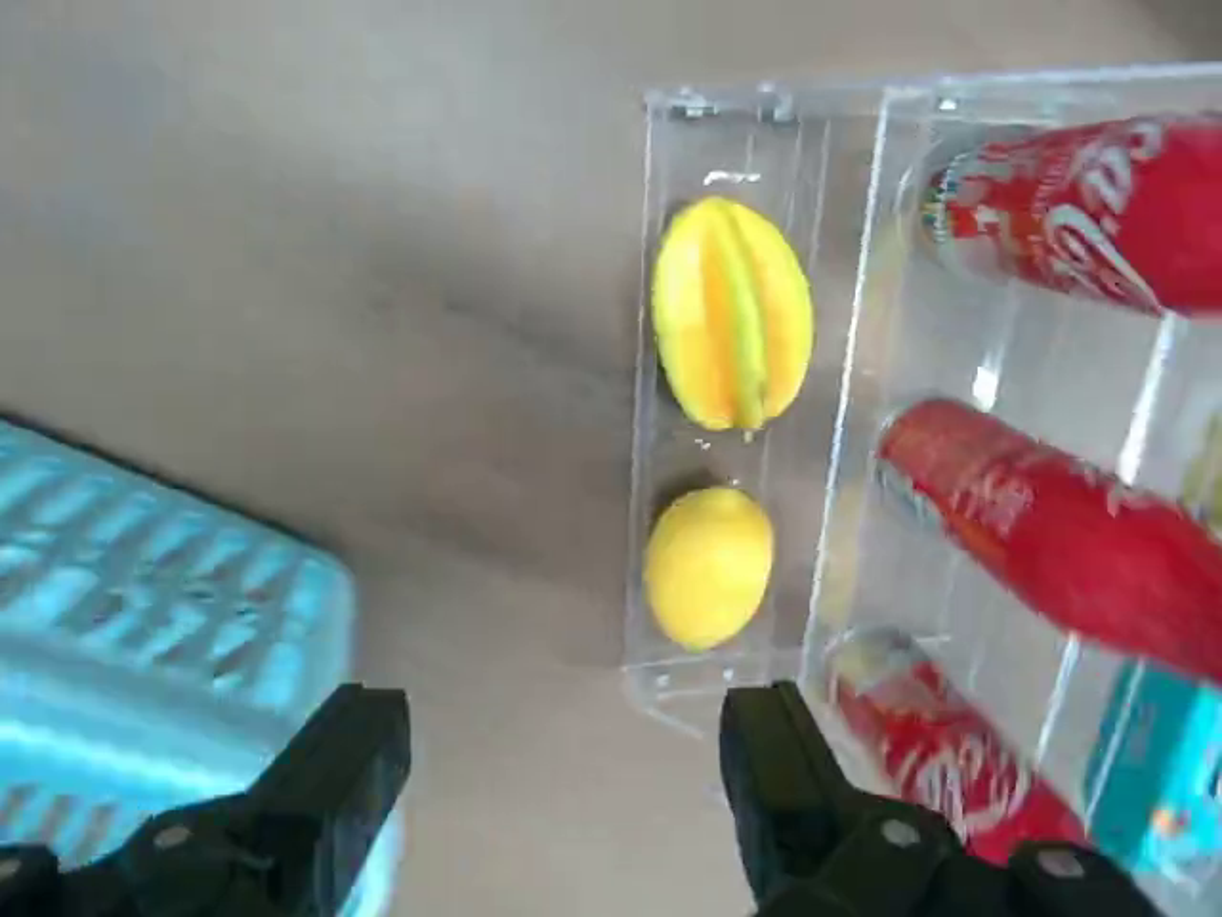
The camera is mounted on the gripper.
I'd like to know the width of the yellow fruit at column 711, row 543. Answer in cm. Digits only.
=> 6.2
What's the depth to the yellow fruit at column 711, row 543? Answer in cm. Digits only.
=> 35.4
